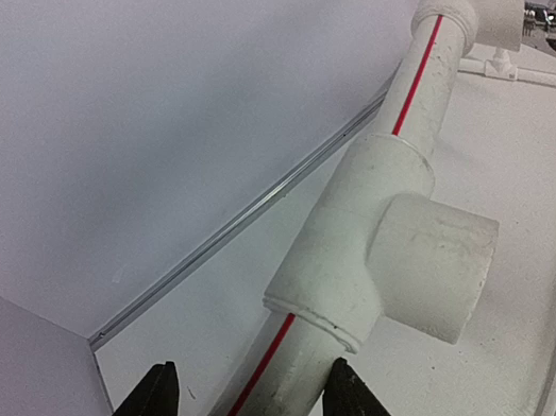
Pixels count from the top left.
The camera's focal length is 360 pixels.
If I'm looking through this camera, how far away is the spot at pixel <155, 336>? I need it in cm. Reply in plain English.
Its depth is about 57.5 centimetres.
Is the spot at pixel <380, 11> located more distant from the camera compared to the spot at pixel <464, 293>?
Yes
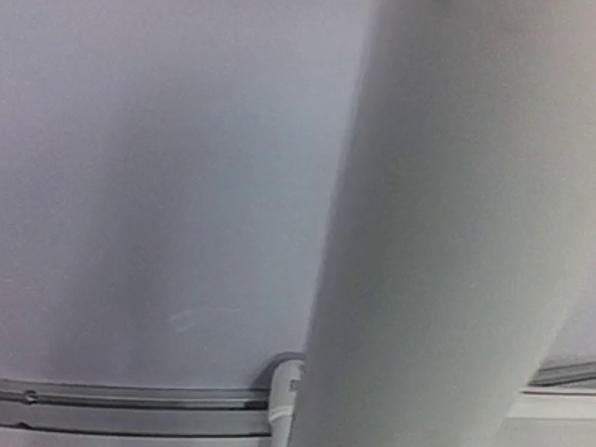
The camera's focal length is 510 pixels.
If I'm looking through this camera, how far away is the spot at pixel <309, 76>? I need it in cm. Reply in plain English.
Its depth is about 24.2 centimetres.
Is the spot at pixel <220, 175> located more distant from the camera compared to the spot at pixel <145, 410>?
No
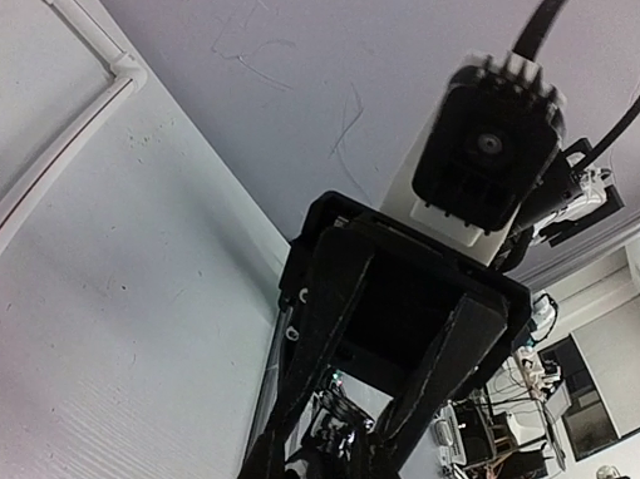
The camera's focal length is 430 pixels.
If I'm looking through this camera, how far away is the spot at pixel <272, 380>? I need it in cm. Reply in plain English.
Its depth is about 48.6 centimetres.
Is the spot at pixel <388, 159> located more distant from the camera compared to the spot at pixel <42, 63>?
Yes
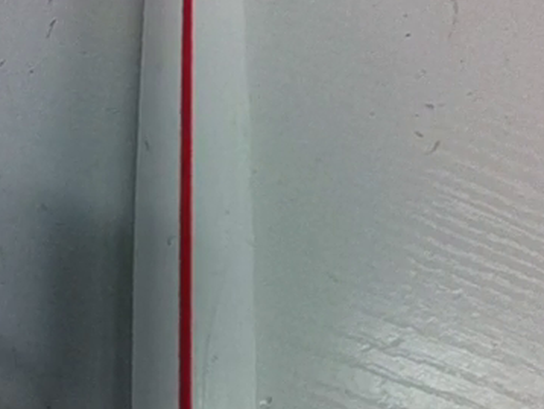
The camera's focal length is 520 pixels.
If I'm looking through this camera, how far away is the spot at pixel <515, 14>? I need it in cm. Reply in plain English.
Its depth is about 13.8 centimetres.
